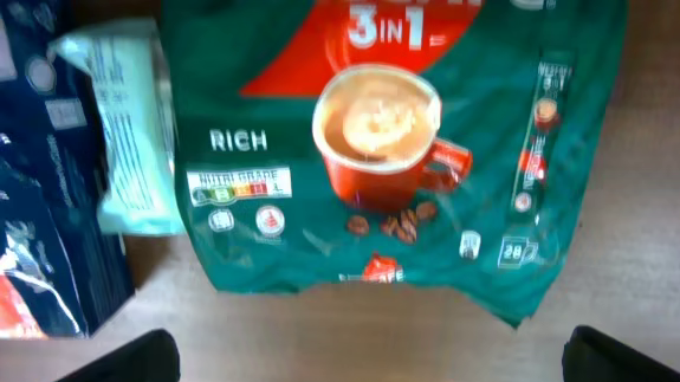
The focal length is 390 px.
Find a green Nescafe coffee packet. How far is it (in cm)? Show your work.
Position in the image: (390, 122)
Endpoints: (176, 162), (591, 162)
Size in the image = 591 - 176 = 415 px
Real size ≈ 19.0 cm
Depth = focal length · real size / size in the image = 390 · 19.0 / 415 = 17.9 cm
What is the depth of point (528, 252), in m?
0.191
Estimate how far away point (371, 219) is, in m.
0.194
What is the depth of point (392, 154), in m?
0.181
